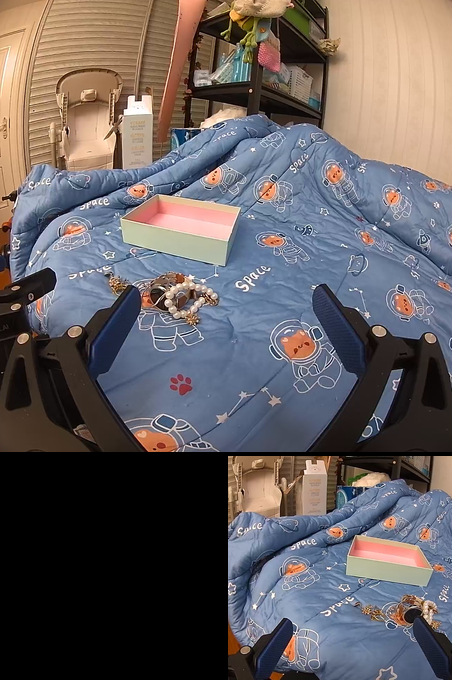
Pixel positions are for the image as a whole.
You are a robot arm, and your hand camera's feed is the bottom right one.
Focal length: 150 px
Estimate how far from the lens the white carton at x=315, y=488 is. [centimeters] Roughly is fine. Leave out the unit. 62
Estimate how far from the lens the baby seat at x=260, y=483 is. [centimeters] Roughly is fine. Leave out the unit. 108
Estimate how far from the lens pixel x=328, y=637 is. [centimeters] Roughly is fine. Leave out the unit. 19
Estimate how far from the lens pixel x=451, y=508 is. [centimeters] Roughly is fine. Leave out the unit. 46
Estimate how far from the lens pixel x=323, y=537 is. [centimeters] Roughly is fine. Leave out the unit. 43
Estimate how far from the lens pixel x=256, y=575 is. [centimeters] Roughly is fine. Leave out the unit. 34
